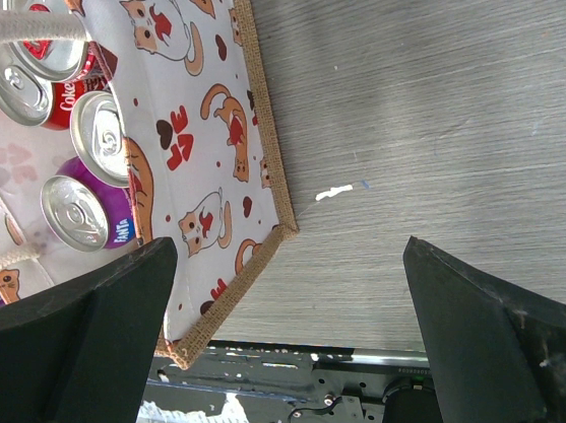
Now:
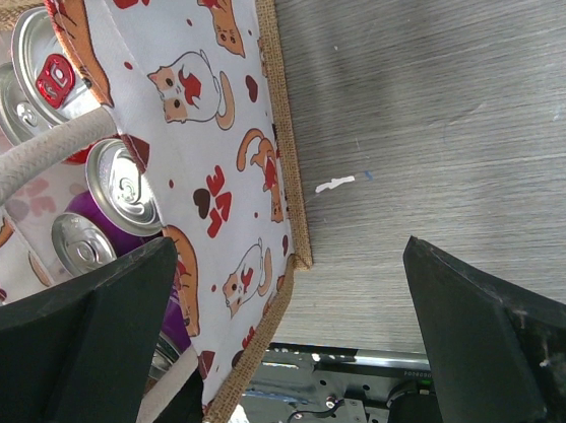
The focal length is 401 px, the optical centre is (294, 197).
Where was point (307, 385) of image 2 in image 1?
[306, 385]
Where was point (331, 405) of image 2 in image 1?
[329, 402]
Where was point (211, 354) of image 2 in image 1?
moved
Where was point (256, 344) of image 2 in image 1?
moved
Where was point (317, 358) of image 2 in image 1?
[316, 358]
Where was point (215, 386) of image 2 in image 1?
moved
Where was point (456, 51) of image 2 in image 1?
[445, 72]
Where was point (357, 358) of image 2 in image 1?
[354, 357]
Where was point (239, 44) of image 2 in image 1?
moved
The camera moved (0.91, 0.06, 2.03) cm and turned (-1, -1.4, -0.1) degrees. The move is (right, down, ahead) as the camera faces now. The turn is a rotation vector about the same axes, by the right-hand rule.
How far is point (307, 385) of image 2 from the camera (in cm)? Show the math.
In image 1: (306, 385)
Lens distortion: small
With the camera's turn undone = (306, 385) rotated by (1, 1.4, 0.1) degrees = (315, 377)
Shift in x = 315 − 307 = 8 px, too small to triangulate
Depth ≈ 37.8 cm
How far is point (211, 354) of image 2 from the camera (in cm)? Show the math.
In image 1: it moved, so can't triangulate
Depth ≈ 19.6 cm
